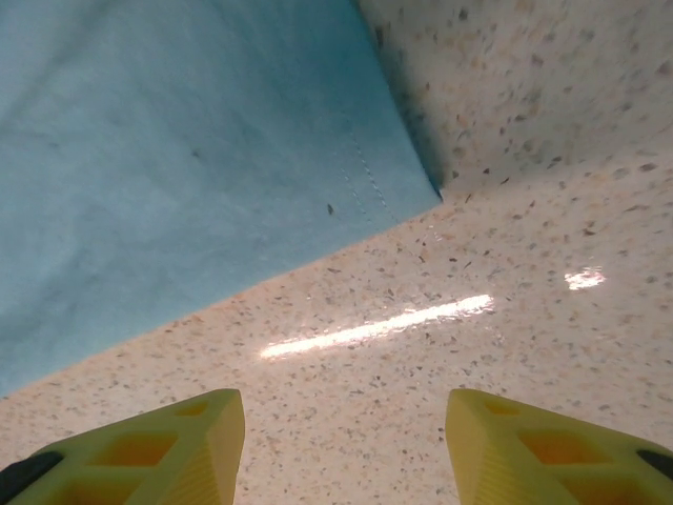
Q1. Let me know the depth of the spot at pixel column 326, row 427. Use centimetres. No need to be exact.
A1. It's about 18 centimetres away.

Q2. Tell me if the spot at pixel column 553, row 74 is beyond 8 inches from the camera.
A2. no

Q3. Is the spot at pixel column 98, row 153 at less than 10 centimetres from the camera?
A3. no

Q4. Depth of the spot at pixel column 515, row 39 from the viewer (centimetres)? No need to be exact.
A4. Roughly 10 centimetres from the viewpoint.

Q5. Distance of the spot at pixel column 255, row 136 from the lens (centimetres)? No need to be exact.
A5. It's 13 centimetres away.

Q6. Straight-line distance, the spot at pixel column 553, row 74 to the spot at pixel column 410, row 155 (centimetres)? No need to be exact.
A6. I'd say 4 centimetres.

